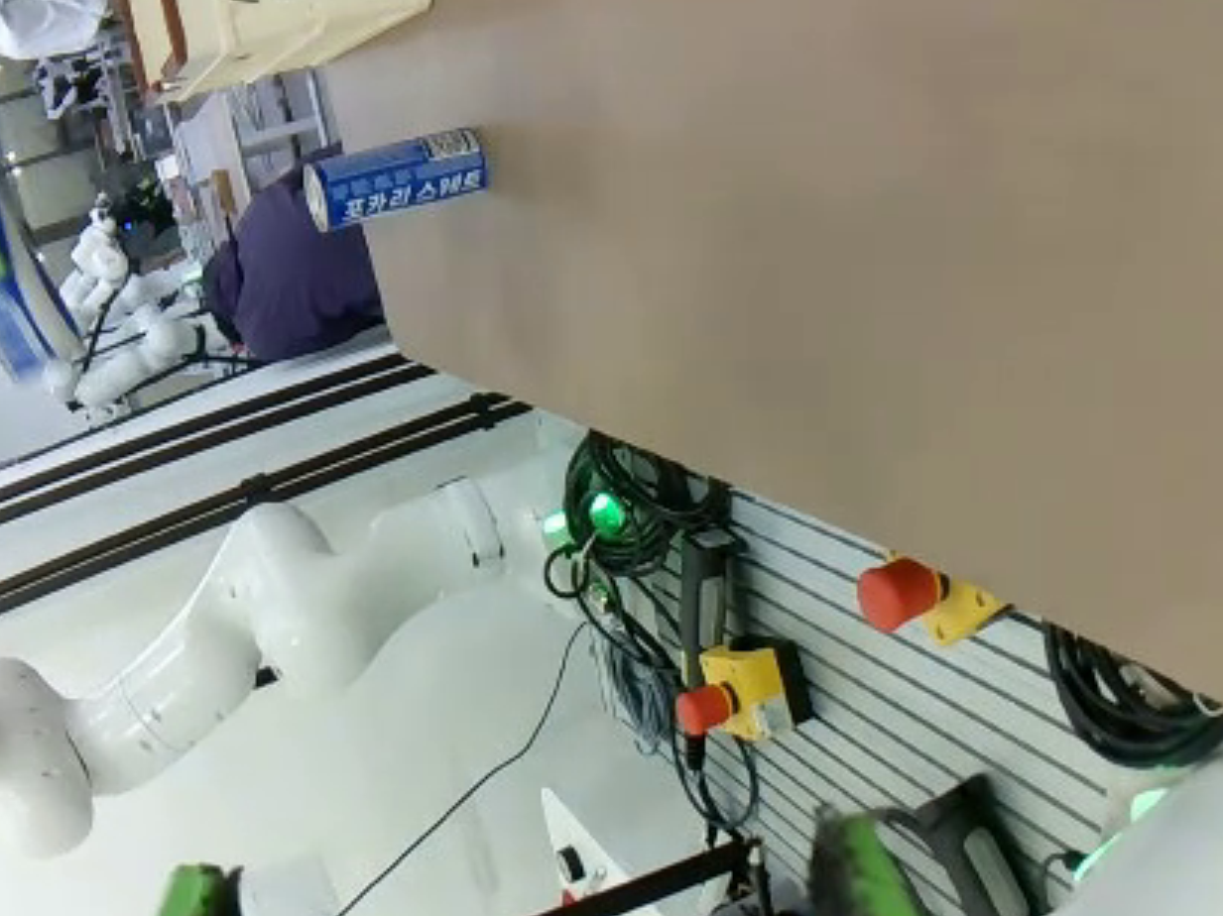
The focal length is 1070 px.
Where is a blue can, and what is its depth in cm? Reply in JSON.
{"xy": [385, 179], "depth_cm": 76.3}
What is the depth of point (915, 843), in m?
0.750
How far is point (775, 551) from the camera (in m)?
0.871
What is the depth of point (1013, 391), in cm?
38.6
